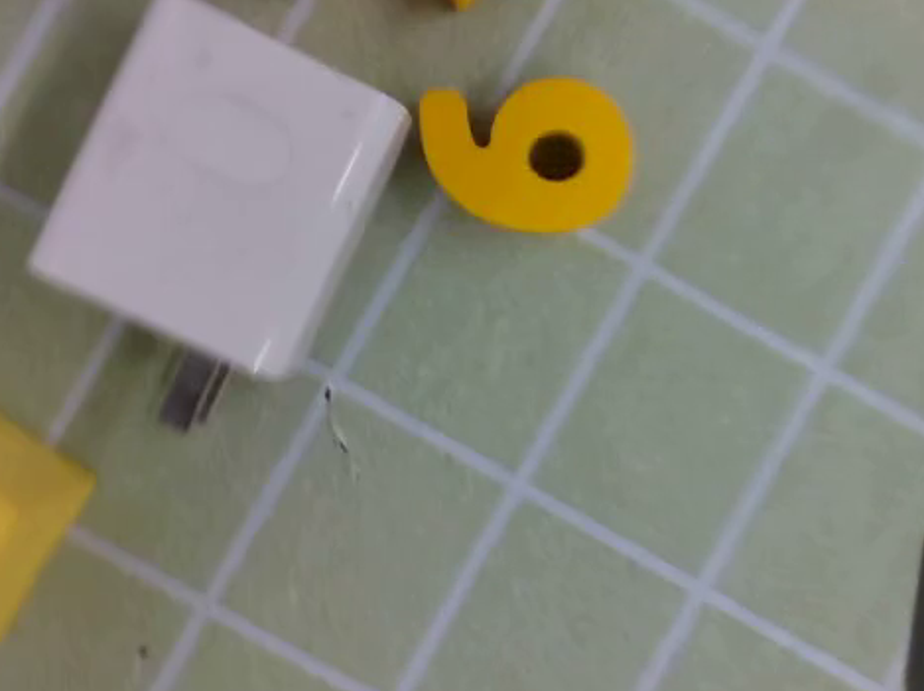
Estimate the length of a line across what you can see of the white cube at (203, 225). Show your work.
Real size: about 5.1 cm
Opposite edges: (154, 330), (289, 47)
Apparent size = sqrt((289 - 154)^2 + (330 - 47)^2) = 314 px
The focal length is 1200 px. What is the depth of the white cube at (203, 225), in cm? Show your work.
Distance from the camera = focal length * real size / apparent size = 1200 * 5.1 / 314 = 19.5 cm
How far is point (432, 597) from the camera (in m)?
0.227
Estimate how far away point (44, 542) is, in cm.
21.2
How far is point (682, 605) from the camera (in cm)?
22.9
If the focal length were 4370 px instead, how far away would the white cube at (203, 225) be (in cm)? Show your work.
Distance from the camera = focal length * real size / apparent size = 4370 * 5.1 / 314 = 71.0 cm
